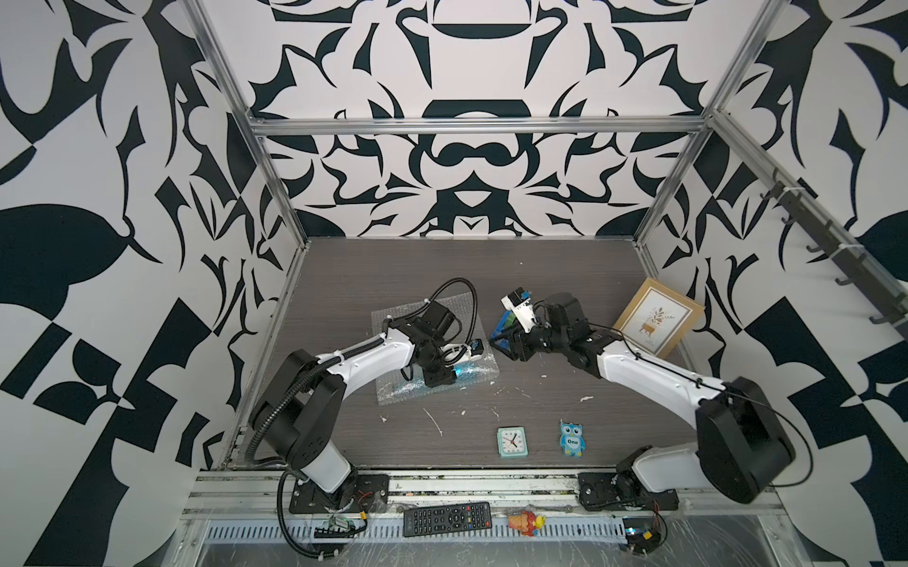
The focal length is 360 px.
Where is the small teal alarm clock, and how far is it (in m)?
(511, 439), 0.807 m
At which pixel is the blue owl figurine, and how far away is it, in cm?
(572, 440), 81.1 cm
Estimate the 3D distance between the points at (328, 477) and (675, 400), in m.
0.552
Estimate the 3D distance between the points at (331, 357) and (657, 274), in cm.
111.0
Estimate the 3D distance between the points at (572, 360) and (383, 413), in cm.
47.1
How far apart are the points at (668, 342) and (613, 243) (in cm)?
44.2
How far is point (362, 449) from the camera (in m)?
0.817
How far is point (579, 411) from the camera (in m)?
0.875
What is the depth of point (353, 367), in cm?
50.7
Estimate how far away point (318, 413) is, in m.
0.446
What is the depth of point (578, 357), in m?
0.637
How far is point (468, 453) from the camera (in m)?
0.806
